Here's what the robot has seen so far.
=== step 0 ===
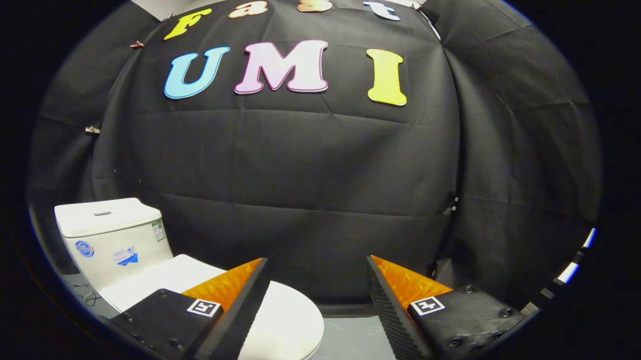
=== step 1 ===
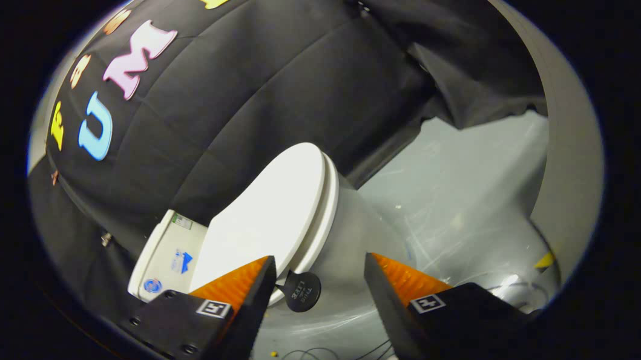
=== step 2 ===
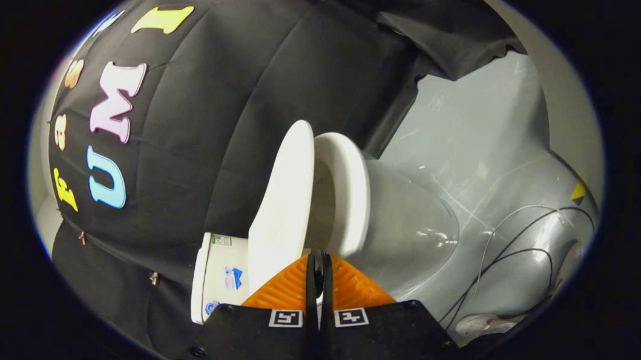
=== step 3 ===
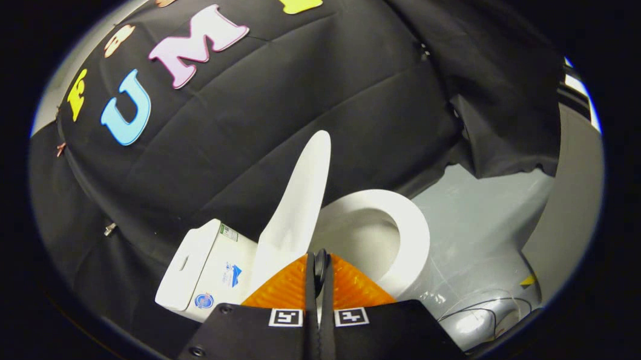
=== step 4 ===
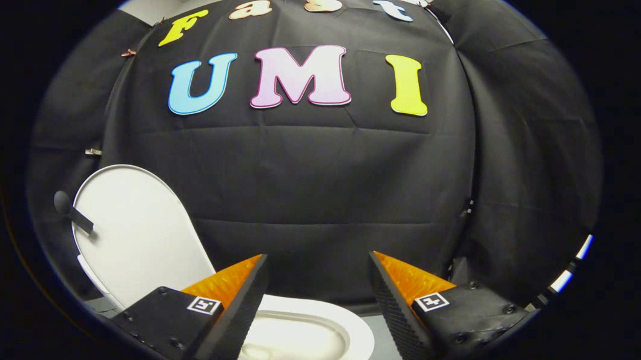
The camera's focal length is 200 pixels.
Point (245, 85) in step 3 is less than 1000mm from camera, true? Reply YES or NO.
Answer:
YES
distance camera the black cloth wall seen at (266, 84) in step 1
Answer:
around 597mm
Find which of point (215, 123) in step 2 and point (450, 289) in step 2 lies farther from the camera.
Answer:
point (215, 123) in step 2
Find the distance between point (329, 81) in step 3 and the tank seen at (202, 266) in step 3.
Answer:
around 762mm
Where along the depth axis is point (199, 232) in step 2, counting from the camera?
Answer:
around 803mm
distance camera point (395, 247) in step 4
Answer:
around 725mm
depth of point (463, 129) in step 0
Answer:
around 671mm
